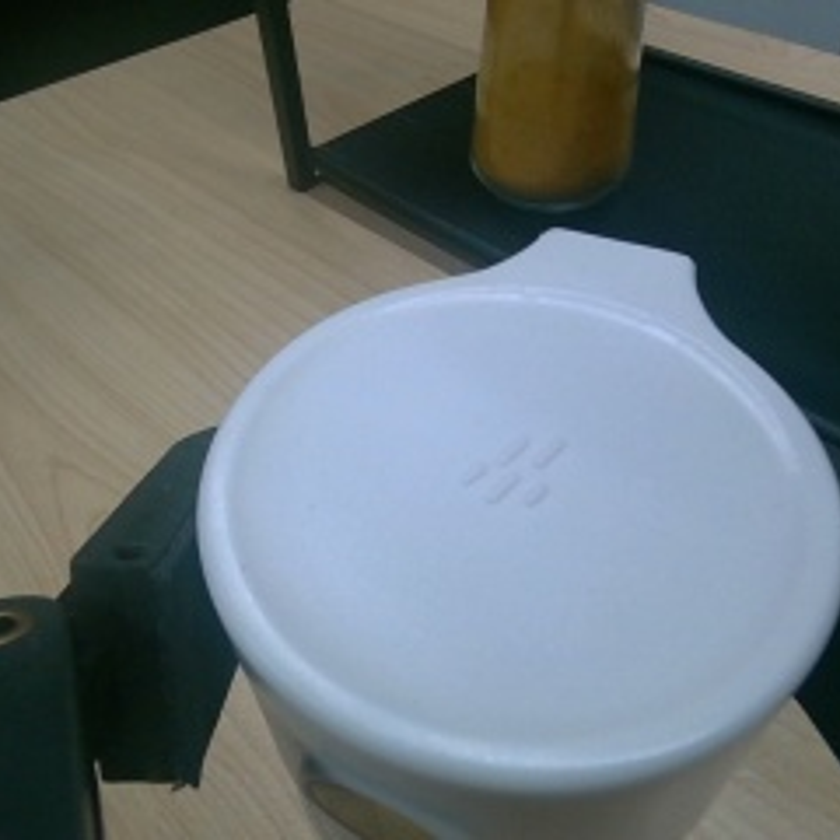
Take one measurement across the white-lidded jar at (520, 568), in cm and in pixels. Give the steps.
Real size ≈ 6.0 cm
Edges: (256, 687), (812, 437)
Size in pixels = √((812 − 256)² + (687 − 437)²) = 610 px
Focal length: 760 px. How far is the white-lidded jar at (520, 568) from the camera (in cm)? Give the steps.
Distance = focal length × real size / size in pixels = 760 × 6.0 / 610 = 7.5 cm
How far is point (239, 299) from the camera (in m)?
0.341
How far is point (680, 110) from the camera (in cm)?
42.9
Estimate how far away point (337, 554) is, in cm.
7.1
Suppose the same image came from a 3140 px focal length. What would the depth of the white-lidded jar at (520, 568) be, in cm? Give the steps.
Distance = focal length × real size / size in pixels = 3140 × 6.0 / 610 = 30.9 cm
